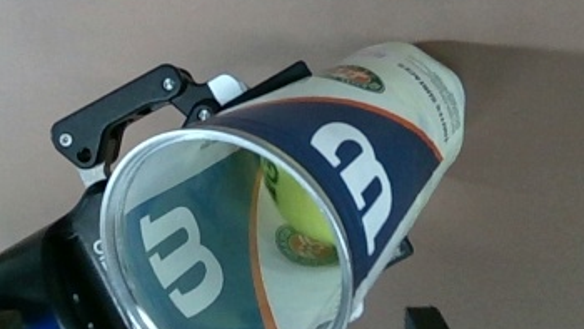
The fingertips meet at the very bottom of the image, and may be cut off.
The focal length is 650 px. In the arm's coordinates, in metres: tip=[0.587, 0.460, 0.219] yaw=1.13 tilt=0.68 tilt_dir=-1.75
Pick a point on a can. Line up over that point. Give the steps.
Can: pixel (256, 222)
Where the gripper would land: (450, 139)
Gap right in the image ≈ -0.031 m
Gap up in the image ≈ -0.008 m
Image right, in the arm's axes = (cos(yaw), sin(yaw)) = (cos(1.13), sin(1.13)) = (0.427, 0.904)
Image up, in the arm's axes = (-sin(yaw), cos(yaw)) = (-0.904, 0.427)
Move = gap right * image right + gap up * image up = -0.031 * (0.427, 0.904) + (-0.008) * (-0.904, 0.427) = (-0.006, -0.031) m
Goal = tip + move = (0.587, 0.460) + (-0.006, -0.031) = (0.581, 0.429) m
Distance to move = sqrt((-0.006)^2 + (-0.031)^2) = 0.032 m
Lined up already (within 0.02 m)? 0.032 >= 0.02, so no
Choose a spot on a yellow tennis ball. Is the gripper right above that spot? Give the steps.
Yellow tennis ball: pixel (296, 206)
Where the gripper would land: (450, 139)
Gap right in the image ≈ -0.022 m
Gap up in the image ≈ -0.004 m
Image right, in the arm's axes = (cos(yaw), sin(yaw)) = (cos(1.13), sin(1.13)) = (0.427, 0.904)
Image up, in the arm's axes = (-sin(yaw), cos(yaw)) = (-0.904, 0.427)
Move = gap right * image right + gap up * image up = -0.022 * (0.427, 0.904) + (-0.004) * (-0.904, 0.427) = (-0.006, -0.022) m
Goal = tip + move = (0.587, 0.460) + (-0.006, -0.022) = (0.581, 0.438) m
Distance to move = sqrt((-0.006)^2 + (-0.022)^2) = 0.023 m
Lined up (within 0.02 m)? 0.023 >= 0.02, so no
